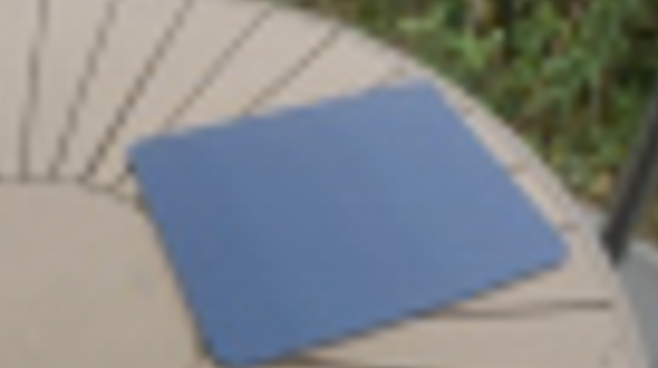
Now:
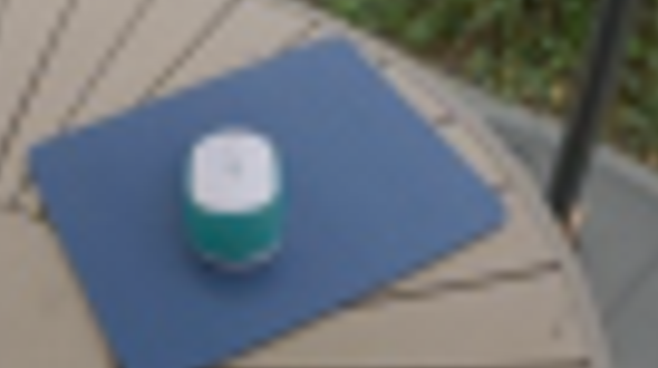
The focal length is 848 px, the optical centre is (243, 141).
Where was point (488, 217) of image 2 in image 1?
[551, 255]
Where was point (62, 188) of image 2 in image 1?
[161, 182]
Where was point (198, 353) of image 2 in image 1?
[282, 340]
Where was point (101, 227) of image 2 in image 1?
[197, 221]
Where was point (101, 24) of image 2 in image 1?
[205, 43]
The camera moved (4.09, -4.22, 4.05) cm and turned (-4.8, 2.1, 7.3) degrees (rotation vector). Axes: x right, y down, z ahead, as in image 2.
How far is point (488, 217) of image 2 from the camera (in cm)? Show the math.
Same point in image 1: (551, 255)
Lens distortion: too large to triangulate
Depth ≈ 51.6 cm
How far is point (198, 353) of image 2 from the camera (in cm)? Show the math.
Same point in image 1: (282, 340)
Lens distortion: small
With the camera's turn undone = (282, 340) rotated by (4.8, -2.1, -7.3) degrees = (271, 262)
Disparity in y = 262 - 353 = -91 px
Pixels from centre = 262 - 141 = 121 px
Depth = (focal length × move down - pixels from centre × move ahead) / disparity = (848 × (-4.22) - 121 × 4.05) / (-91) = (-3578.56 - 490.05) / (-91) = -4068.61 / (-91) = 44.7 cm
